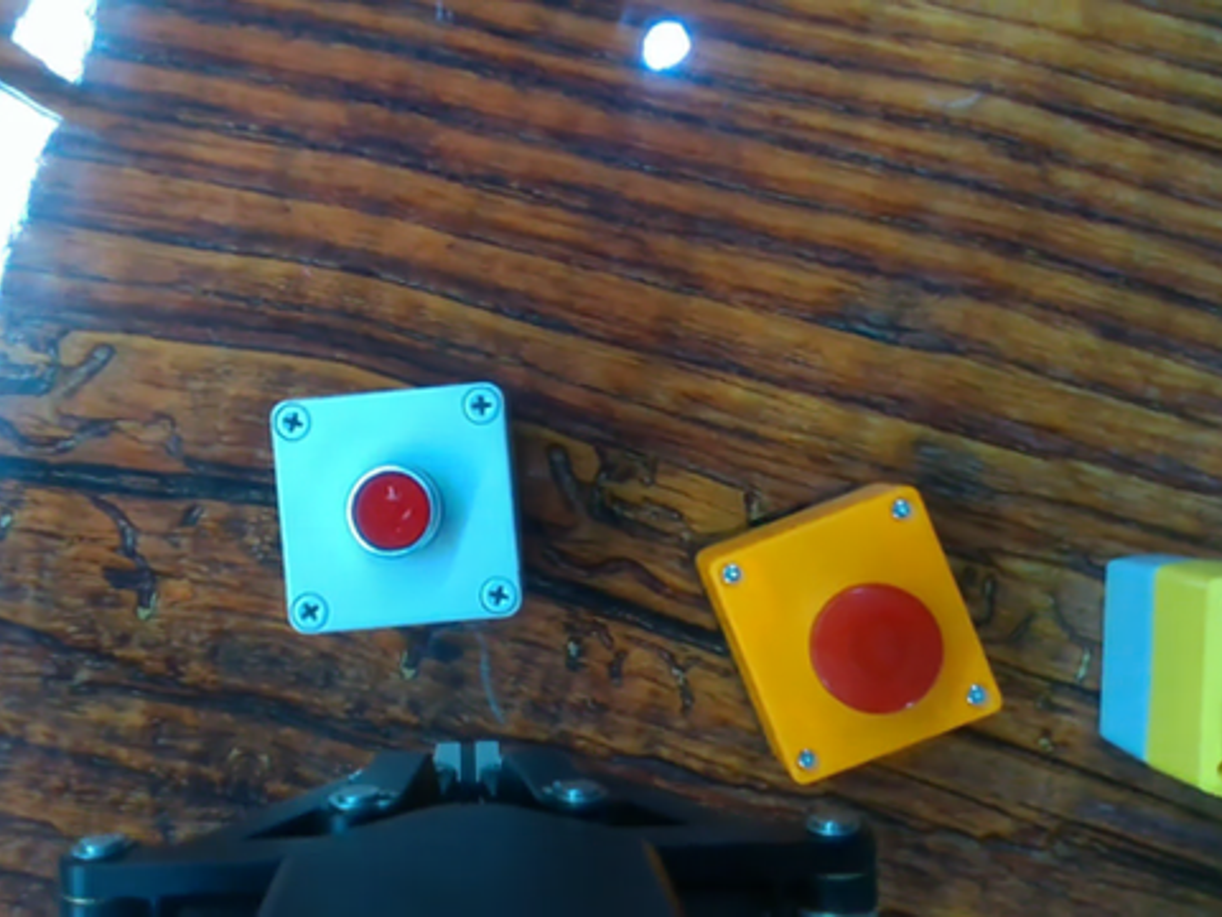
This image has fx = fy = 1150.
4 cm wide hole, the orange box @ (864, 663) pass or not No.
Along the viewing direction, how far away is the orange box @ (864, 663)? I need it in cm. 35.2 cm.
